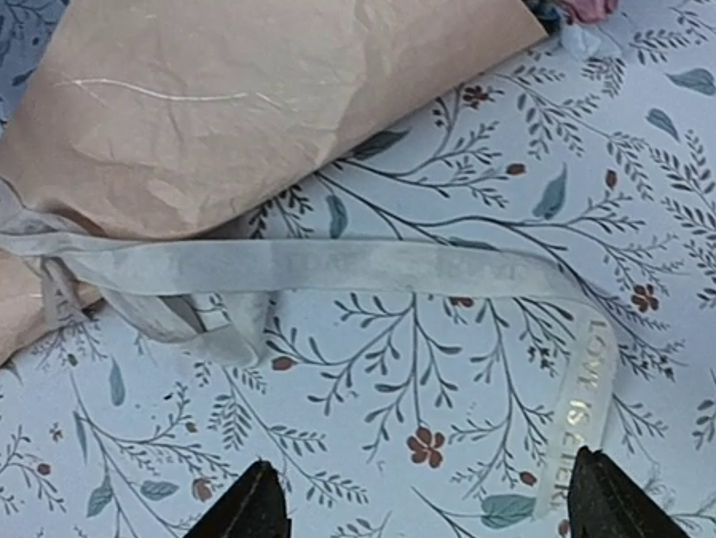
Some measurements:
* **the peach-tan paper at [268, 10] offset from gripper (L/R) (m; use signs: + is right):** -0.072
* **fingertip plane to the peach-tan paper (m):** 0.190
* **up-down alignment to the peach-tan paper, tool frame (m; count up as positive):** 0.070
